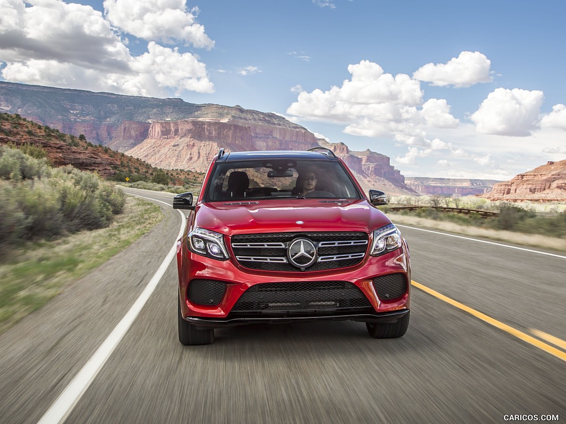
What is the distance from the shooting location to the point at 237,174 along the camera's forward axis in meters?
5.93

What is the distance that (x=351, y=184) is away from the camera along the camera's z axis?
5719 millimetres

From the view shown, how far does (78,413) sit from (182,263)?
149 cm

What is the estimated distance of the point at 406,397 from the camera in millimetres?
3160

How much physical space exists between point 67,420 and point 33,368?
44.2 inches

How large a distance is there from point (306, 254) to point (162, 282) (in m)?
3.95

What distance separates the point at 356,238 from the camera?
4031 millimetres

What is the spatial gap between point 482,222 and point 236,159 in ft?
50.2

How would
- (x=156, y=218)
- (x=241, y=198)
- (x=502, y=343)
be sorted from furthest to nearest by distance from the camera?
1. (x=156, y=218)
2. (x=241, y=198)
3. (x=502, y=343)

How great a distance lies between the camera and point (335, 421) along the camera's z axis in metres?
2.84

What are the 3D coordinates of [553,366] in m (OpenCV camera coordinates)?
(2.00, 1.15, 3.71)

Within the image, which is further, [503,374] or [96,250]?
[96,250]

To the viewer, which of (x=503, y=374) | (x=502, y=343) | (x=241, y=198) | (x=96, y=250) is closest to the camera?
(x=503, y=374)

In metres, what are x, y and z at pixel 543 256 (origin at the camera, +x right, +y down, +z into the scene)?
(5.16, 0.89, 9.93)

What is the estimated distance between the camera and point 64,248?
36.3 feet

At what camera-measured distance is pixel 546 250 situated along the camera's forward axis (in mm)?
11172

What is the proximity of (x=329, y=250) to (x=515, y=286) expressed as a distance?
4166 mm

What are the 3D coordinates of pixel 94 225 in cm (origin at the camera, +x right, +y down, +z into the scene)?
(-602, 43, 1605)

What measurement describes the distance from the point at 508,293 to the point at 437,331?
229 cm

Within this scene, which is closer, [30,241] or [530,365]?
[530,365]

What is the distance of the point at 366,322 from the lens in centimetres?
404

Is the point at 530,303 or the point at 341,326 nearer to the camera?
the point at 341,326

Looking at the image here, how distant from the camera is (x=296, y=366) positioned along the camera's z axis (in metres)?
3.74
